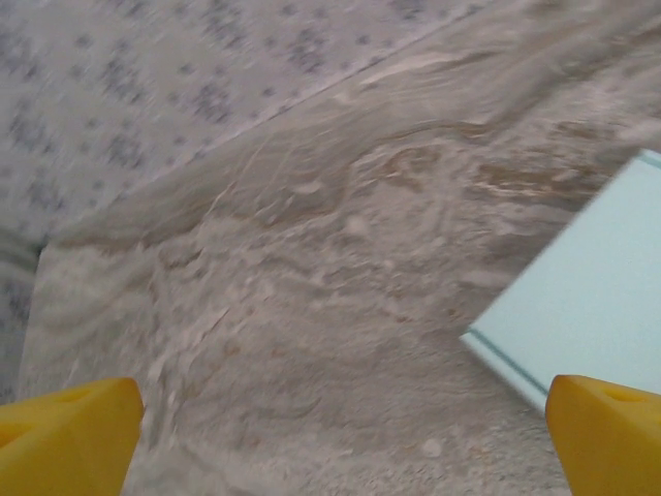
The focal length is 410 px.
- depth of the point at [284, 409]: 283 millimeters
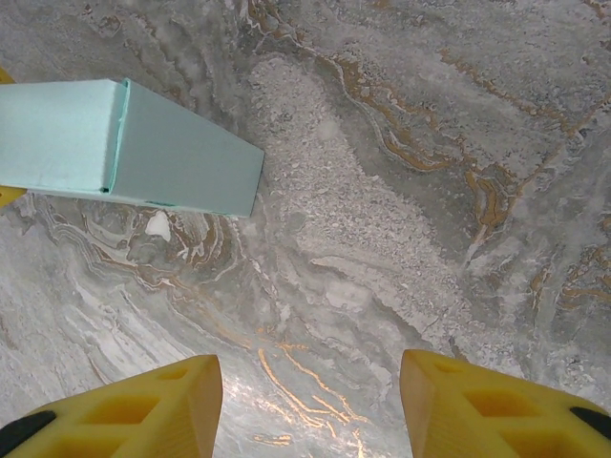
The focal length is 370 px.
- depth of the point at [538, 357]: 167 millimeters
